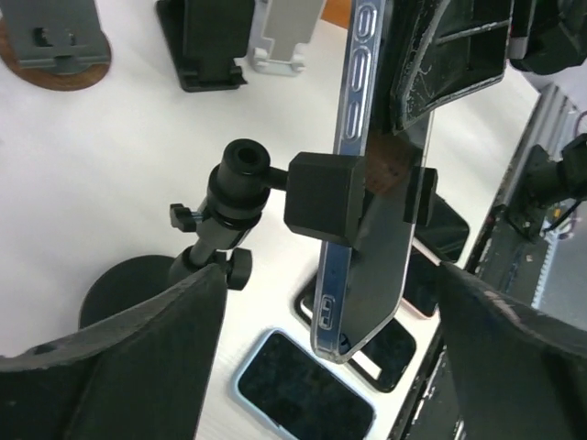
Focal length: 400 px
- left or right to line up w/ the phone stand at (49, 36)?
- left
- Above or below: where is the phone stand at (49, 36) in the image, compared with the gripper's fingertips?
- above
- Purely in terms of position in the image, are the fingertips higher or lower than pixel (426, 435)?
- higher
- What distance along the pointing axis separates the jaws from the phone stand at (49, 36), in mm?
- roughly 253 mm
